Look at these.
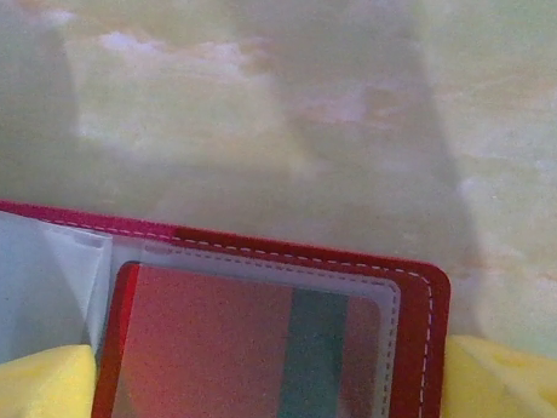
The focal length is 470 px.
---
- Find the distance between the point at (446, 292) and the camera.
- approx. 0.099 m
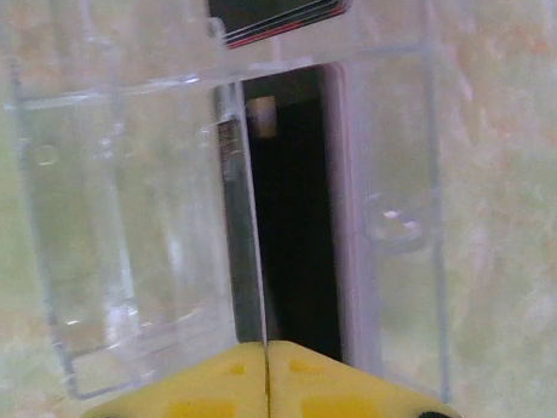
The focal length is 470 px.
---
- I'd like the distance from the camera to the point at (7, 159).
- approx. 0.163 m
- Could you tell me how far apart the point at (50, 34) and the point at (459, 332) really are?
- approx. 0.261 m
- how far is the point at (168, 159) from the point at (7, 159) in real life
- approx. 0.059 m
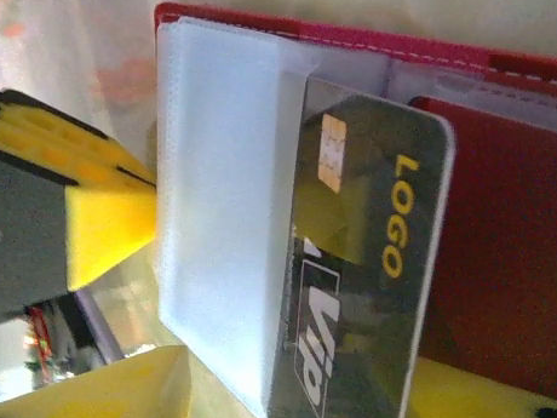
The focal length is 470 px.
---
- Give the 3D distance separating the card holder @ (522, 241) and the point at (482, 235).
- approx. 0.006 m
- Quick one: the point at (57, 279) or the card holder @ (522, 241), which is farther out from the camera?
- the point at (57, 279)
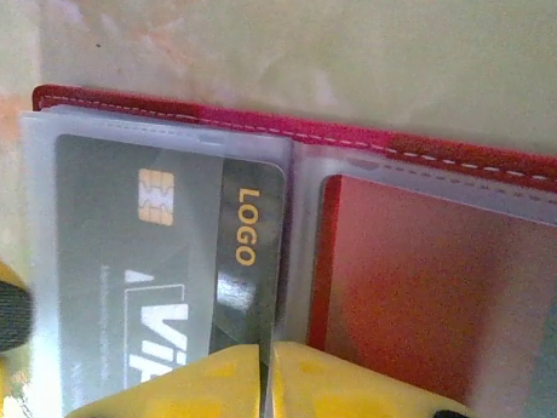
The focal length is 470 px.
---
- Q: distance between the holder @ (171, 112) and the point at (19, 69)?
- approx. 0.070 m
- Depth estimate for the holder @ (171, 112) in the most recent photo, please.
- approx. 0.107 m
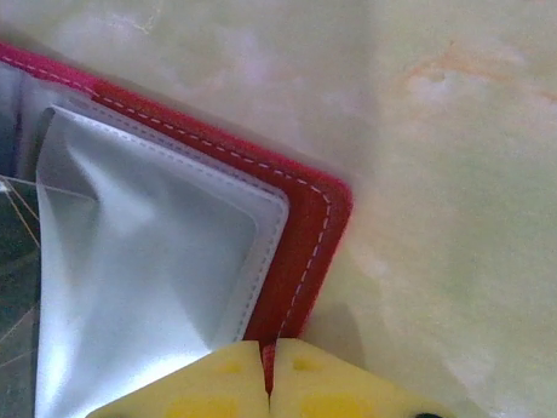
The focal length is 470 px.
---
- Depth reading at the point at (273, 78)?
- approx. 0.085 m
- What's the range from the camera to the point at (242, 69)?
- approx. 0.086 m
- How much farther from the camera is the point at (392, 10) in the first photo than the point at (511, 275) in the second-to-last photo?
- 0.034 m
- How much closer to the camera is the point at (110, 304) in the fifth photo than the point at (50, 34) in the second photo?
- 0.059 m
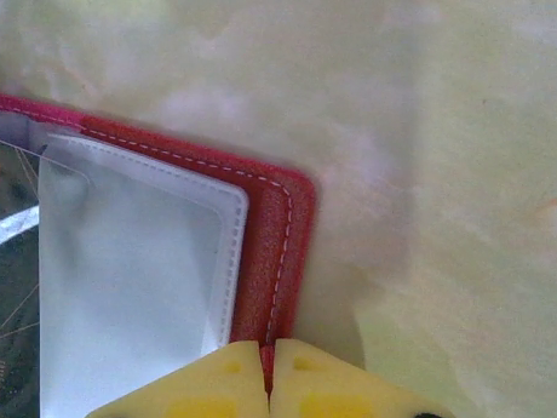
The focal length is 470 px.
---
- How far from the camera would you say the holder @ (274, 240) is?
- approx. 0.092 m
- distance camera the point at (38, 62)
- approx. 0.111 m
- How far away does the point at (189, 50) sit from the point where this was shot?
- approx. 0.092 m
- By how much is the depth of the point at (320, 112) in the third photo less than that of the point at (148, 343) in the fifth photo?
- 0.025 m
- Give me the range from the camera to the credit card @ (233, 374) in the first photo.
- approx. 0.097 m
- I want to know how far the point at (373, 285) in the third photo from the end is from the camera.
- approx. 0.084 m
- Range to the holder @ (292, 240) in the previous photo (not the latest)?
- approx. 0.091 m
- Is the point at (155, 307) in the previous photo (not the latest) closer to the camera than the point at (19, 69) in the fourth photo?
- yes
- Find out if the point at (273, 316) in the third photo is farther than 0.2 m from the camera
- no
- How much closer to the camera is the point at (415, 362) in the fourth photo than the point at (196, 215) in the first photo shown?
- 0.021 m
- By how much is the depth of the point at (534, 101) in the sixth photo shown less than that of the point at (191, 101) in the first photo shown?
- 0.037 m
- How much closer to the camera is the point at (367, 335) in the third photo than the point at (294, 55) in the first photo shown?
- 0.031 m
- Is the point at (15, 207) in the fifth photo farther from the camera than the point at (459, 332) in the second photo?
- no
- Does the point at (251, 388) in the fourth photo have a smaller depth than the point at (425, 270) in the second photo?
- yes
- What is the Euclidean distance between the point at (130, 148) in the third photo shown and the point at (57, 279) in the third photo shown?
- approx. 0.064 m
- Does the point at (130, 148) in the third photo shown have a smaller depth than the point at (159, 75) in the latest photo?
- no
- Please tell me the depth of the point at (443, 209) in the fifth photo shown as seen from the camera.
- approx. 0.082 m
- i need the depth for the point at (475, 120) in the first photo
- approx. 0.102 m
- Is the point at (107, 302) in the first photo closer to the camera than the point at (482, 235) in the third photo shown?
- no
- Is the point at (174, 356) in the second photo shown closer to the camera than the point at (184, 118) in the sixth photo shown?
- no
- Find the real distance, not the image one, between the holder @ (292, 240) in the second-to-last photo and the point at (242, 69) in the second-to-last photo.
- approx. 0.034 m
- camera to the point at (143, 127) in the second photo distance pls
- approx. 0.184 m
